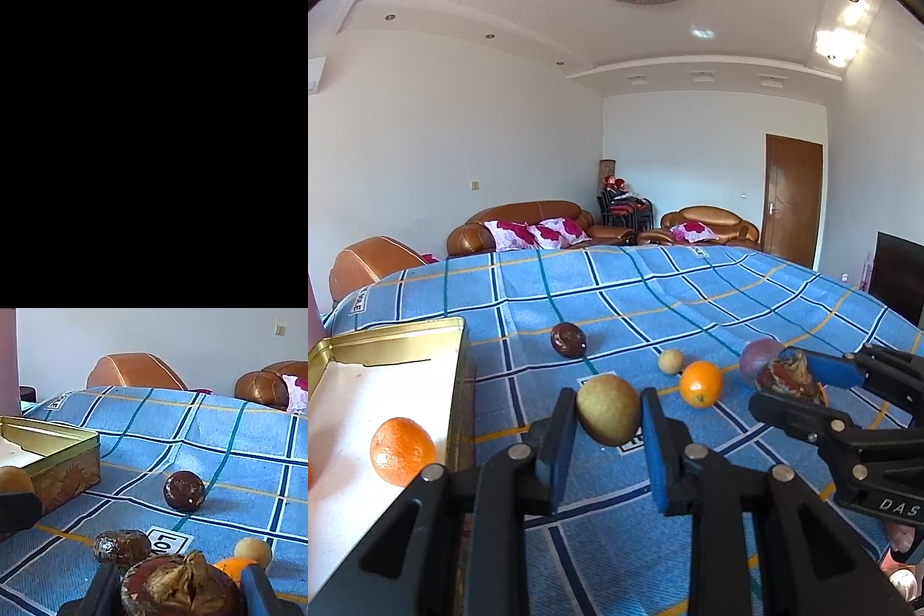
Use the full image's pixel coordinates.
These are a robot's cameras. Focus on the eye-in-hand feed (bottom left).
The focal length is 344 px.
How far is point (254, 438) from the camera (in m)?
0.440
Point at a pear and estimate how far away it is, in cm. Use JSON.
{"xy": [6, 482], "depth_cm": 14.9}
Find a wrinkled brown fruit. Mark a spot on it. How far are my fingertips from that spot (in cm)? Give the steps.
Where the fingertips would meet: at (180, 578), depth ≈ 12.9 cm
Wrinkled brown fruit: at (122, 547), depth ≈ 21.8 cm
Forward = object depth - fingertip depth = 21.8 - 12.9 = 8.9 cm
Right of the fingertips ≈ -3.7 cm
Down from the fingertips ≈ 0.5 cm
Total distance = √(forward² + right² + down²) = √(8.9² + (-3.7)² + 0.5²) = 9.7 cm
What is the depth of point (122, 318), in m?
2.353
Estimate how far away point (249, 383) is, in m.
2.611
